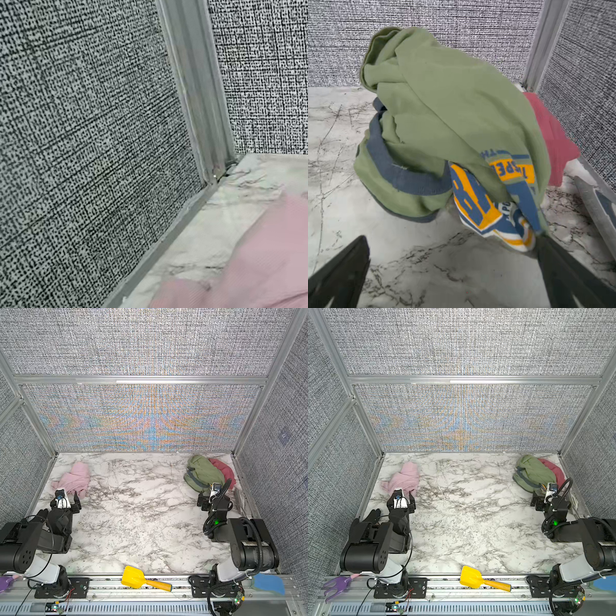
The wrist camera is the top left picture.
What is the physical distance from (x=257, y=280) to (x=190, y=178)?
0.35 meters

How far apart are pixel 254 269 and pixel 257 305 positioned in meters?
0.03

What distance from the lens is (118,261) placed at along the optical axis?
0.46 meters

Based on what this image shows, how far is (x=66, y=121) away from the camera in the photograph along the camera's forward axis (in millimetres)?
418

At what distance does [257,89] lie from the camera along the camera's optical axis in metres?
0.53

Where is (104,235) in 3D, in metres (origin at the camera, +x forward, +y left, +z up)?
(0.446, 0.042, -0.075)

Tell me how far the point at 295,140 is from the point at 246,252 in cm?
32.0

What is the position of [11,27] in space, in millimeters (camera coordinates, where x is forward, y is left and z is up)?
(381, 93, 85)

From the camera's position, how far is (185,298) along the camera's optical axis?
28.8 cm

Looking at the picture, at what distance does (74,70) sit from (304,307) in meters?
0.30

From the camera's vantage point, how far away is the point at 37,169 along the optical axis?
393mm

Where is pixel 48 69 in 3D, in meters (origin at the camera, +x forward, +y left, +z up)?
(0.404, 0.075, 0.062)

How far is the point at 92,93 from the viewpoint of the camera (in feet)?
1.44

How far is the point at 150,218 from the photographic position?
1.648 ft

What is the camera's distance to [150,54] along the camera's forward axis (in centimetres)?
51.0

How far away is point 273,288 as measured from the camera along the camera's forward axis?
0.20 m
